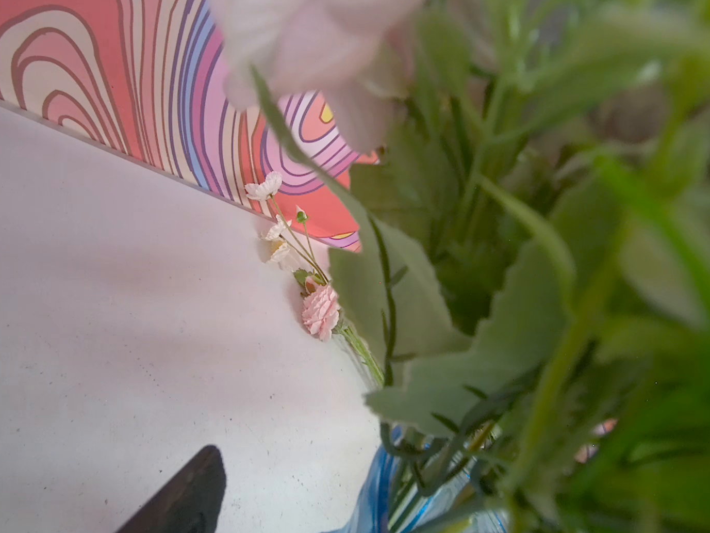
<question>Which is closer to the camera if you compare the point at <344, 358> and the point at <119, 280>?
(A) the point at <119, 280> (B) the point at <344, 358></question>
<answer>(A)</answer>
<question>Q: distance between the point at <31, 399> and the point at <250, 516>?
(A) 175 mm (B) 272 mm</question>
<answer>(A)</answer>
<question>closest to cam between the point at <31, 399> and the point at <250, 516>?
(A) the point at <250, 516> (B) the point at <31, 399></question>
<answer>(B)</answer>
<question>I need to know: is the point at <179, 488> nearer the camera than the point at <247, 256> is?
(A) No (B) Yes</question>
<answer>(B)</answer>
